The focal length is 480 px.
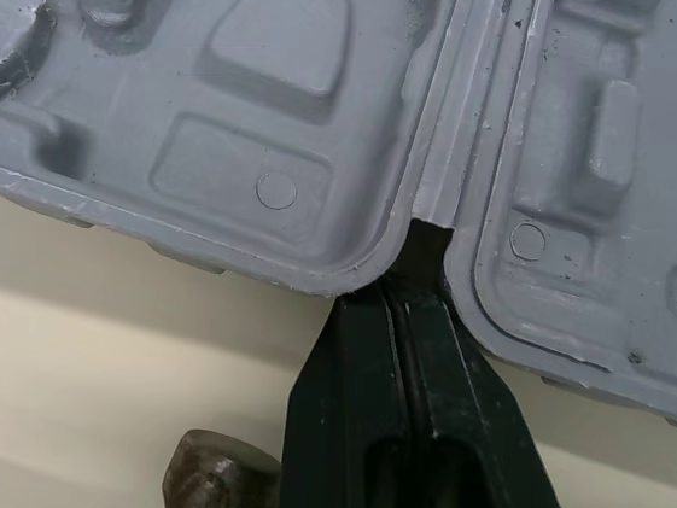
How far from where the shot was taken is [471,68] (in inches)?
3.47

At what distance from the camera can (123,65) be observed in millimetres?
94

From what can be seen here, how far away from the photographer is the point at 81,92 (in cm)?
9.1

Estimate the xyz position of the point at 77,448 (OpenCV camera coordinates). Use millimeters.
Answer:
(-50, 37, 91)

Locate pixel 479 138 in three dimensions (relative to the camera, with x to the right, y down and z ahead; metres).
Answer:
(0.025, -0.021, 0.085)

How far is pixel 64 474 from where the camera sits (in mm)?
90

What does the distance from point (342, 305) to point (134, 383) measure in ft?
0.157

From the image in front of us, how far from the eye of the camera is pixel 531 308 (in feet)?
0.262

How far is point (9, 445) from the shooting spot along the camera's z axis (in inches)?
3.56

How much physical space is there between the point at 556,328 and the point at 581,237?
0.028 meters

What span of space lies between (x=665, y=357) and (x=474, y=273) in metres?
0.047

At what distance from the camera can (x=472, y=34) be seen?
0.090 meters

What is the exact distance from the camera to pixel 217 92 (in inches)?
3.77

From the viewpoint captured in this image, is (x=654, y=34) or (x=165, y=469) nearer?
(x=165, y=469)

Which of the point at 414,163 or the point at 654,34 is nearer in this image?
the point at 414,163

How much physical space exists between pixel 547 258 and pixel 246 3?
3.23 inches

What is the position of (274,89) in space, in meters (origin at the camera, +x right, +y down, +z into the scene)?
(-0.013, -0.034, 0.096)

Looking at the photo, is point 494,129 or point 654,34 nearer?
point 494,129

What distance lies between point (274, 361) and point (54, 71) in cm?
7.1

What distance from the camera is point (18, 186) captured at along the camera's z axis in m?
0.071

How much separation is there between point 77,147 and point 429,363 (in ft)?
0.241
